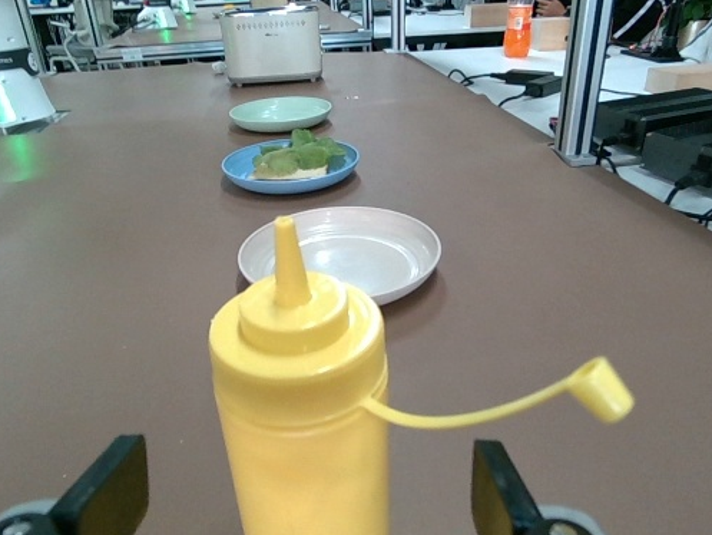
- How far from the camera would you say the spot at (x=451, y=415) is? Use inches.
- 14.9 inches.
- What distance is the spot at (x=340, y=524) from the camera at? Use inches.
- 8.0 inches.
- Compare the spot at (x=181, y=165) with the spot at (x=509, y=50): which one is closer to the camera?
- The spot at (x=181, y=165).
